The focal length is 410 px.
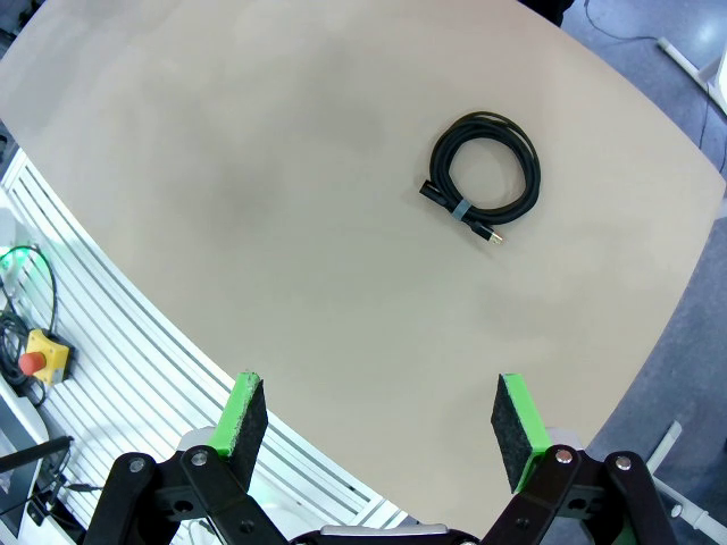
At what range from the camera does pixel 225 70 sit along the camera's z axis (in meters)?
0.458

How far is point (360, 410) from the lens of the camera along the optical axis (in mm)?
422

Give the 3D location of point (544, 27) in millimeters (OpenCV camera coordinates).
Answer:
(234, -330, 432)

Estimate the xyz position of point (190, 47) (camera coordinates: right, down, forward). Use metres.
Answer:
(-0.239, -0.319, 0.466)

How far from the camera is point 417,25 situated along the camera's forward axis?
0.444 meters

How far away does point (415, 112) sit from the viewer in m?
0.436

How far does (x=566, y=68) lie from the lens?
42.7 centimetres

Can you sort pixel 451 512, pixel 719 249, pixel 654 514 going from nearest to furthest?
pixel 654 514, pixel 451 512, pixel 719 249

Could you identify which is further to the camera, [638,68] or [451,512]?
[638,68]

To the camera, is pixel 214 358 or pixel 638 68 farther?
pixel 638 68

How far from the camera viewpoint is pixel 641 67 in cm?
126.9

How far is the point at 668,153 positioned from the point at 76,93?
0.847 meters

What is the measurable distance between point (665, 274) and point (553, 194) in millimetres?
175

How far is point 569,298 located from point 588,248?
0.201 ft

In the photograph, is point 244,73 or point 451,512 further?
point 244,73

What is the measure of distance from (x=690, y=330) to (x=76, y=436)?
1.870 metres

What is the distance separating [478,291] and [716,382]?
1.543m

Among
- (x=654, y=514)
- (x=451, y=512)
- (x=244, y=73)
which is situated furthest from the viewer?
(x=244, y=73)

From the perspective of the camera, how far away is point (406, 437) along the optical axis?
1.368ft

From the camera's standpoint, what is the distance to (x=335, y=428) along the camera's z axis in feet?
1.386

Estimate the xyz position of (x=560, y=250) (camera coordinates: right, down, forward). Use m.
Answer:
(0.213, -0.033, 0.416)

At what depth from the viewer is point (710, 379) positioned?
46.62 inches

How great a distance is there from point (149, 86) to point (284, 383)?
0.430 m
